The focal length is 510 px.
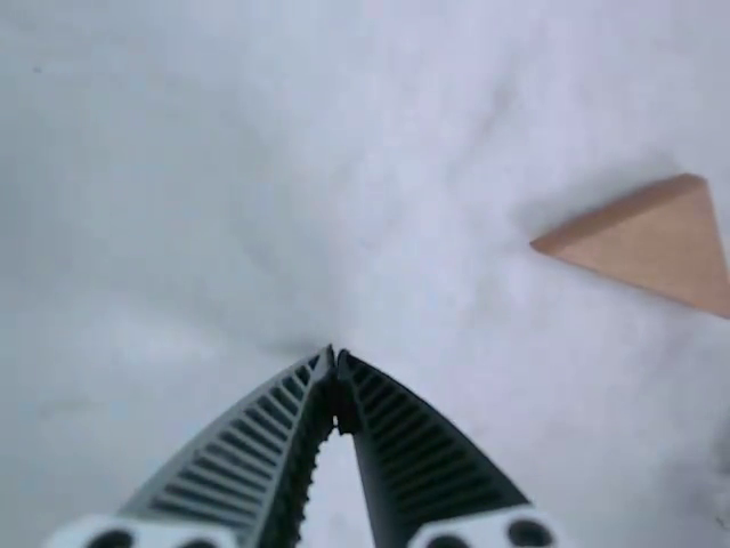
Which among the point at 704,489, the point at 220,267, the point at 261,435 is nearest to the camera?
the point at 261,435

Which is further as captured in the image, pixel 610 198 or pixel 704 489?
pixel 704 489

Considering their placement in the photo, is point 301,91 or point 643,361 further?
point 643,361

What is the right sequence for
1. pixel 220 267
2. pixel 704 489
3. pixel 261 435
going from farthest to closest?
pixel 704 489 → pixel 220 267 → pixel 261 435

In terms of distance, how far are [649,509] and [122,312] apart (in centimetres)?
15.0

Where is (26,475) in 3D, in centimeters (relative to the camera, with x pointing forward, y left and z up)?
(14.3, 9.4, -5.5)

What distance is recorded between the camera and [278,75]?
3.98 inches

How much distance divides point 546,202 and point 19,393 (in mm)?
137

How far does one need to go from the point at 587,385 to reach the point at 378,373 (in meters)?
0.055

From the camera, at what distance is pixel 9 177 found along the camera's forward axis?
0.362ft

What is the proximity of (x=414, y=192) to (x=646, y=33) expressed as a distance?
2.06 inches

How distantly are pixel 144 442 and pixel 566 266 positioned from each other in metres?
0.116

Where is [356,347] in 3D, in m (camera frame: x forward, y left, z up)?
(0.125, 0.002, -0.017)

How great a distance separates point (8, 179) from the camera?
0.110 metres

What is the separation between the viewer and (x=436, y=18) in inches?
3.80

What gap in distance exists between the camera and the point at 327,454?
13.9 centimetres

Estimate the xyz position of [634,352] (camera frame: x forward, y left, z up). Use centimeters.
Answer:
(12.5, -6.5, -1.8)

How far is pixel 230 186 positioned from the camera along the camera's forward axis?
0.110 m

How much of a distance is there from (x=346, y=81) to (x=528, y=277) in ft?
0.192

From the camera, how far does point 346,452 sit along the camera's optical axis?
13.8cm

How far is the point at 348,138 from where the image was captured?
105 millimetres

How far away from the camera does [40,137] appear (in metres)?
0.107

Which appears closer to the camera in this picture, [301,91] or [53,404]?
[301,91]
